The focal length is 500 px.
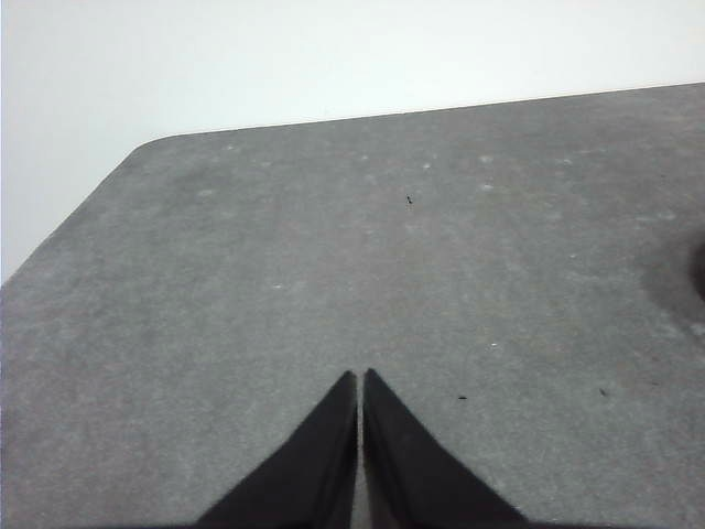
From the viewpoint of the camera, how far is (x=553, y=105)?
0.674m

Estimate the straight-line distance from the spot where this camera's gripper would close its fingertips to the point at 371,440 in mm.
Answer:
22

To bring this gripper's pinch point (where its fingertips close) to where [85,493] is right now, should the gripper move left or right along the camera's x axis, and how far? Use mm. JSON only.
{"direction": "left", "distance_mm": 131}

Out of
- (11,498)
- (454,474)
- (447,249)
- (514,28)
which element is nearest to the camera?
(454,474)

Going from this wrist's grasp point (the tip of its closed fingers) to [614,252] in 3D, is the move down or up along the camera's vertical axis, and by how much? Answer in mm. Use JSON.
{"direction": "up", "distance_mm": 39}

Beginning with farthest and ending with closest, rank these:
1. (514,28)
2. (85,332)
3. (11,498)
(514,28) > (85,332) > (11,498)

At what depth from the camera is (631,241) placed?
37.8cm

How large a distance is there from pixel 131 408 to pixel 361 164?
0.359 m

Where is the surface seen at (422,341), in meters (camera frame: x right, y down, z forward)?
(0.038, 0.046, 0.305)

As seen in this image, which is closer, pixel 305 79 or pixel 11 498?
pixel 11 498

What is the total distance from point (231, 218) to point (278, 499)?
419 millimetres

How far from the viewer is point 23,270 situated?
42.0cm

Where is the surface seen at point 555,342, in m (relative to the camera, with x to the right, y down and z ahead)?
(0.115, 0.045, 0.295)

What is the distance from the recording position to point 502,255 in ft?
1.237

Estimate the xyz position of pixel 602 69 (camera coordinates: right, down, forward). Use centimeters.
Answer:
(33.1, -26.8, 69.1)

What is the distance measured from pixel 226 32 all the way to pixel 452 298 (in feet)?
1.608

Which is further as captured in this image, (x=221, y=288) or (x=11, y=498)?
(x=221, y=288)

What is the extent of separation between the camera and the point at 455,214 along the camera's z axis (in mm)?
438

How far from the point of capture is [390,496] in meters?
0.081

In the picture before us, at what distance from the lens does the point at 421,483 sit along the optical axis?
2.94 inches

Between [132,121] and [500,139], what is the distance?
486 mm

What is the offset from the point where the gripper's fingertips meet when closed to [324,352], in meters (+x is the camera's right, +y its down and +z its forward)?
(-0.023, 0.023, 0.182)

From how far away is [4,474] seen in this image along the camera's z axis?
0.249m

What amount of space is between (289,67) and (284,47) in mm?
24

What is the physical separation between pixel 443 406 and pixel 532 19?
58.0cm

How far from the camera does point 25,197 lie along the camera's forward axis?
72.8 centimetres

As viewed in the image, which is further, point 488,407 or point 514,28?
point 514,28
